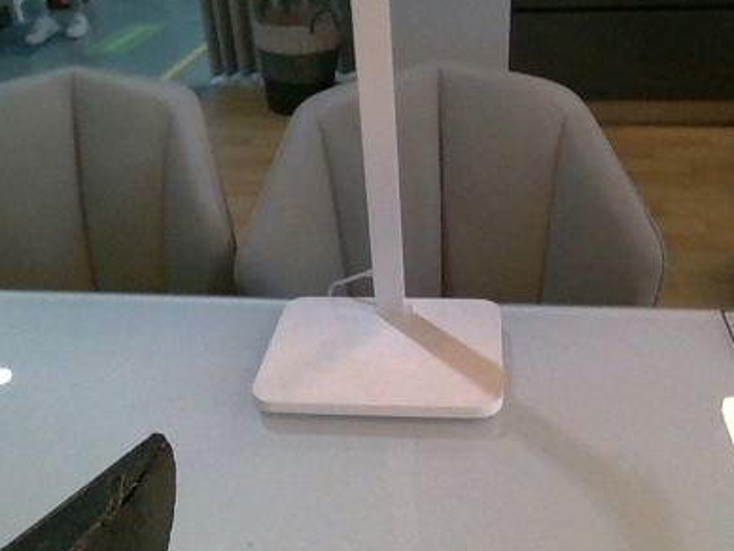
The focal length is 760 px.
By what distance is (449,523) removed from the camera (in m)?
0.563

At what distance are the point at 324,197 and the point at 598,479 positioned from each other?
47.9cm

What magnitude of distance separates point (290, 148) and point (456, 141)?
20.0 cm

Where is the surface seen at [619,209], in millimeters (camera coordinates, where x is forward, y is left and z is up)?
(842, -288, 75)

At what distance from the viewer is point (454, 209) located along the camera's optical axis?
0.940 meters

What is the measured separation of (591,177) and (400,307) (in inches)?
11.50

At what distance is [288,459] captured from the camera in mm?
637

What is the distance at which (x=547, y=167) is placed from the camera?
0.892 m

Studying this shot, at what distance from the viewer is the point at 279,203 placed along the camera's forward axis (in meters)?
0.892

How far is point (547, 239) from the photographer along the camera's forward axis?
91.5 centimetres

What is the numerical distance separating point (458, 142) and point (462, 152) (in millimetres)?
12

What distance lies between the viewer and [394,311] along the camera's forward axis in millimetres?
750

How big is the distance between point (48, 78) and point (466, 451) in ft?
2.473

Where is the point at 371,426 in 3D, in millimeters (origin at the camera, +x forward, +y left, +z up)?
(665, -5, -134)

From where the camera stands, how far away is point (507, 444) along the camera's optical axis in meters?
0.632

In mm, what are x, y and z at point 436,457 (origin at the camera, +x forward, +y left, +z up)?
(626, -58, -153)

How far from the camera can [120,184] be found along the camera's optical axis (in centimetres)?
100.0
